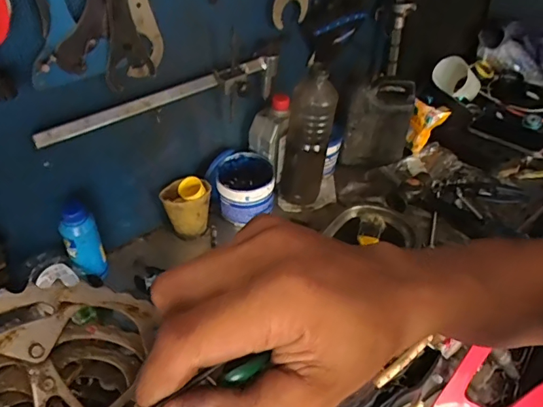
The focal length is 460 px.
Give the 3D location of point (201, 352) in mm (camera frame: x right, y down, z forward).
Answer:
(-26, 55, 170)

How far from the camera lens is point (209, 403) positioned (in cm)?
17.5

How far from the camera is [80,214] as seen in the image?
645 millimetres

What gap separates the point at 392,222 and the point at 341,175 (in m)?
0.179

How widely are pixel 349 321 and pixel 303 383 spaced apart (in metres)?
0.031

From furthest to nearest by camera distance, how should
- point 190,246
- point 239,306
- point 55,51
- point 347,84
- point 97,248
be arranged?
point 347,84 > point 190,246 > point 97,248 > point 55,51 > point 239,306

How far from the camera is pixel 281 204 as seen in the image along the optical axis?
2.900ft

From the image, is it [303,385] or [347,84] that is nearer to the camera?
[303,385]

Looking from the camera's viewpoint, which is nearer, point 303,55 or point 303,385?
point 303,385

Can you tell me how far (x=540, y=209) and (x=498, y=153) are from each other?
0.134m

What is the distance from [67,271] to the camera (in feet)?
2.168

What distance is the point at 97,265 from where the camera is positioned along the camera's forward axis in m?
0.707

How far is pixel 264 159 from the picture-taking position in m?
0.834

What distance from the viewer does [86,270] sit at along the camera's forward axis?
0.696 metres

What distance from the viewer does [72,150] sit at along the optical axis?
0.633 m

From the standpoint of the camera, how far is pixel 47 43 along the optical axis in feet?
1.705

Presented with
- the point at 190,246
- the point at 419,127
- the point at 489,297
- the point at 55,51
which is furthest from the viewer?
the point at 419,127

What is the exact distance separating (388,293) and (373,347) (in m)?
0.031

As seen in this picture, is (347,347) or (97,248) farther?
(97,248)

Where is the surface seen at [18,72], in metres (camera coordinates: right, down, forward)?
(-0.285, -0.148, 0.518)

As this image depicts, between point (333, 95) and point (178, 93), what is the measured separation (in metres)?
0.248

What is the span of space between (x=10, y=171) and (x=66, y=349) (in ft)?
1.487

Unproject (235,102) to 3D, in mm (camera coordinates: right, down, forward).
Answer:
(-57, -160, 727)
